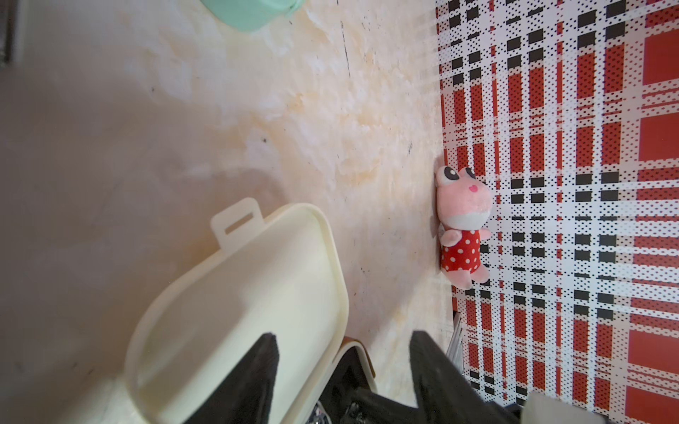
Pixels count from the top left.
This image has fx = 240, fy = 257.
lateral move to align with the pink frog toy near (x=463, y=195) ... 20 cm to the right
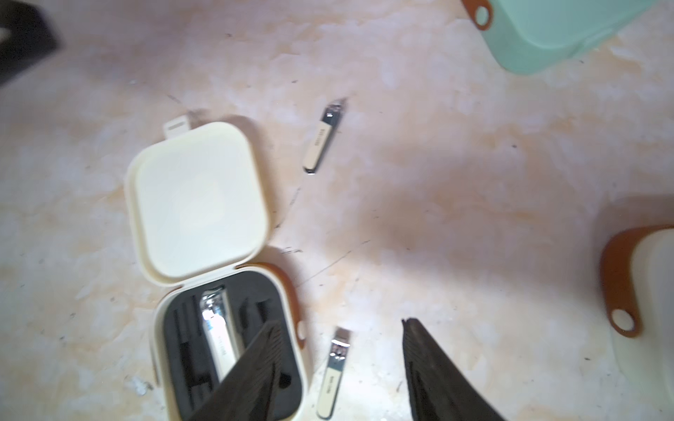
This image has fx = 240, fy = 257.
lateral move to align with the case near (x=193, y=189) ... 12 cm to the left
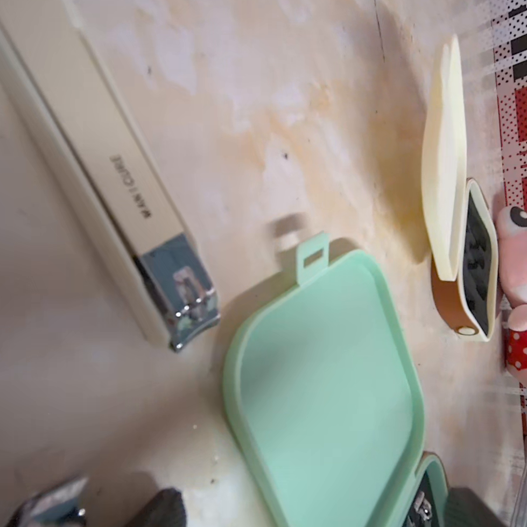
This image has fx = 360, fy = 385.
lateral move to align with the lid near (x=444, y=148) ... 7 cm to the right
